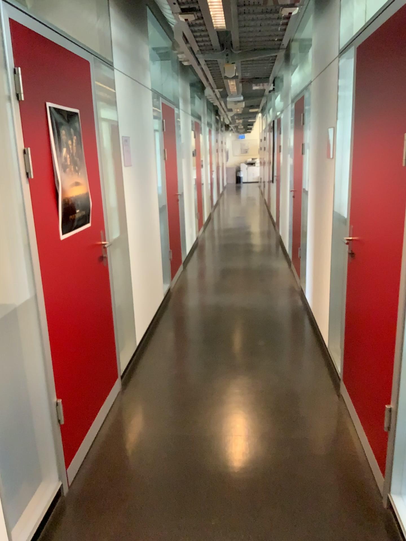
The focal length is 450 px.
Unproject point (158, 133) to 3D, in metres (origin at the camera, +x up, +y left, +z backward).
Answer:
(1.37, 0.45, -4.70)

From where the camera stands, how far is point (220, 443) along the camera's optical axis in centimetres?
249

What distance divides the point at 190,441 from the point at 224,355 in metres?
1.14

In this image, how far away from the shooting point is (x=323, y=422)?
8.71 feet

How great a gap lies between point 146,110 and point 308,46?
1.53 metres

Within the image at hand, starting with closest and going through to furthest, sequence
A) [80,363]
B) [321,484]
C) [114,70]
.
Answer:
[321,484] < [80,363] < [114,70]

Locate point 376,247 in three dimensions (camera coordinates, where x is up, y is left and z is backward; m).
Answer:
(0.08, -0.82, -2.14)

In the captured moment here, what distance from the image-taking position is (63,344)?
219 centimetres

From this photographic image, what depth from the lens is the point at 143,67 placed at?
155 inches

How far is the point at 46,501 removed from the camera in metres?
2.01

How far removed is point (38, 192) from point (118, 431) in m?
1.46

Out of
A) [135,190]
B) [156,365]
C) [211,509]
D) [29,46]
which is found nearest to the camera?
[29,46]

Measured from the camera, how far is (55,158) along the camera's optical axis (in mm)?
2096

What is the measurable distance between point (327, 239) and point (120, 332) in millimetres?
1701

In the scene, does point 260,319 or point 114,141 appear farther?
point 260,319

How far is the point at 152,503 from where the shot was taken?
2.10m

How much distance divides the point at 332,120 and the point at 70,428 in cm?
267

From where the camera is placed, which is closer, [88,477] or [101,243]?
[88,477]

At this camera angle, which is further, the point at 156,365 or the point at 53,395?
the point at 156,365

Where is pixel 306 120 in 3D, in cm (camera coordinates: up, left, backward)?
(136, -99, -426)

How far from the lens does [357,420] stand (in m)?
2.29

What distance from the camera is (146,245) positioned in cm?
413

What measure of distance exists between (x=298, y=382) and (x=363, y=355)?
924mm
